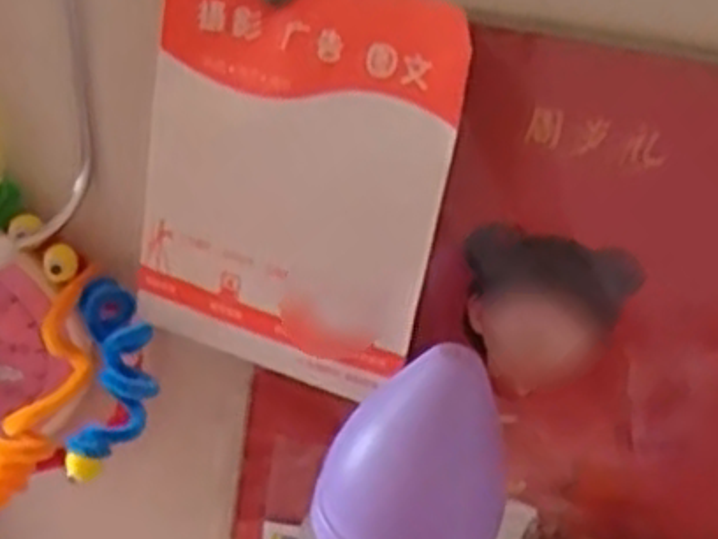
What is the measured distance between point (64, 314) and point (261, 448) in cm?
8.9

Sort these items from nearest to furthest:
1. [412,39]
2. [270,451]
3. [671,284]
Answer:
1. [412,39]
2. [671,284]
3. [270,451]

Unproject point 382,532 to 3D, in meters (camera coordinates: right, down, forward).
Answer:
(0.007, 0.081, 0.339)

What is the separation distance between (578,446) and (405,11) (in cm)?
16.7

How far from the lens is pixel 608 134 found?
351 mm

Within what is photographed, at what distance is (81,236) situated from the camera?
0.414 meters

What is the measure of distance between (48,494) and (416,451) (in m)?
0.363

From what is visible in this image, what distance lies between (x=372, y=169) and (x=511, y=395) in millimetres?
99

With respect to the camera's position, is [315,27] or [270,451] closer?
[315,27]

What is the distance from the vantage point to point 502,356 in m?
0.386

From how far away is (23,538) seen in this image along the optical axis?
25.31 inches

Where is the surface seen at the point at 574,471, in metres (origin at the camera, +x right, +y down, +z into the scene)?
(0.077, 0.072, 0.401)

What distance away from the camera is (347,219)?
1.187 feet

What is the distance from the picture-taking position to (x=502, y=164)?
35.7 cm

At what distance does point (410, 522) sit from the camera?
337mm

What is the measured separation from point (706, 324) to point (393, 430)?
0.373 ft

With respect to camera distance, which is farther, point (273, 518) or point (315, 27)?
point (273, 518)

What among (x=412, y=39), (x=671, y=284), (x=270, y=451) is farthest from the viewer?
(x=270, y=451)

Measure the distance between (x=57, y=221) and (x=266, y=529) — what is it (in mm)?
143

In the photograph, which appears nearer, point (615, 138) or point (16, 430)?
point (615, 138)

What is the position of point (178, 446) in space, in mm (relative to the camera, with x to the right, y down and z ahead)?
(-106, 104, 644)

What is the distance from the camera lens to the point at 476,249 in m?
0.369

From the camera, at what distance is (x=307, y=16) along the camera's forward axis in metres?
0.348
